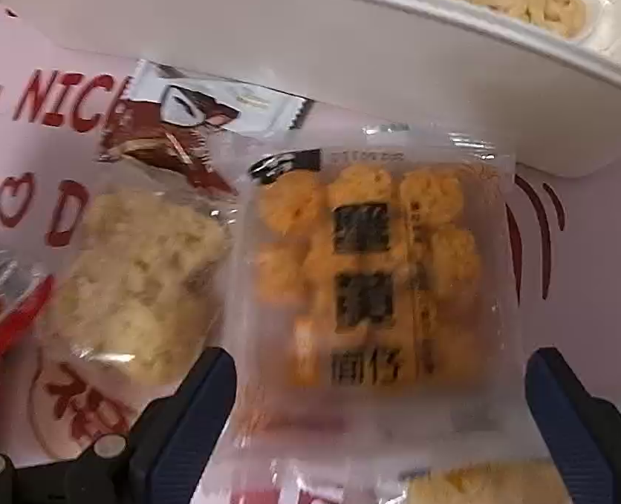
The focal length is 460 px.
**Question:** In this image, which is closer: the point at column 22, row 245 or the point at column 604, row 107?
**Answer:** point at column 604, row 107

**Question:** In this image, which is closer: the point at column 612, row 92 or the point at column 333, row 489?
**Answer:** point at column 612, row 92

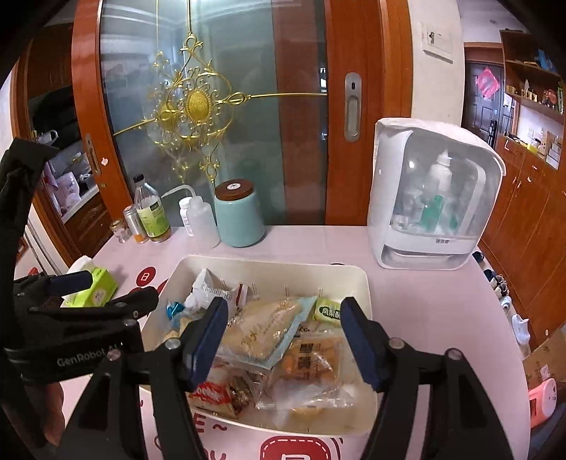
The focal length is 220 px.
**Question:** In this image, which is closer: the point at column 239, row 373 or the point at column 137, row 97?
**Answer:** point at column 239, row 373

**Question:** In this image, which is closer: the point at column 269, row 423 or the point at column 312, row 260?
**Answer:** point at column 269, row 423

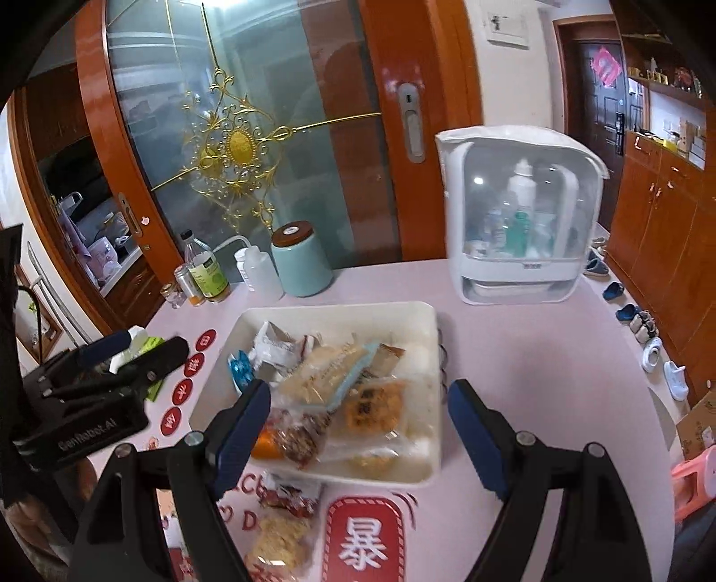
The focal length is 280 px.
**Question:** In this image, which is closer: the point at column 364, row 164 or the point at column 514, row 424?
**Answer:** point at column 514, row 424

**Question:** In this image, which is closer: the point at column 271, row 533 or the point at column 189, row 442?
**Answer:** point at column 189, row 442

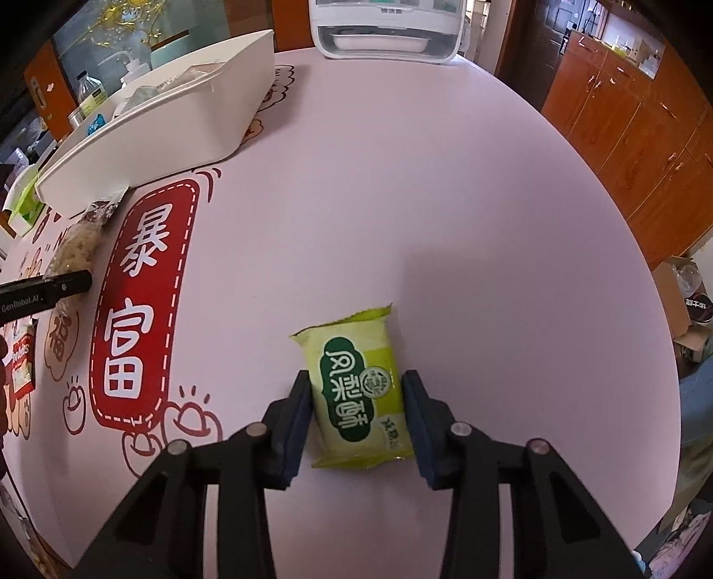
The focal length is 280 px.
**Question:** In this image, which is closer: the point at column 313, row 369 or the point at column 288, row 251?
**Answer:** point at column 313, row 369

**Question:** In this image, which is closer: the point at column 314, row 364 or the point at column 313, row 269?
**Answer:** point at column 314, row 364

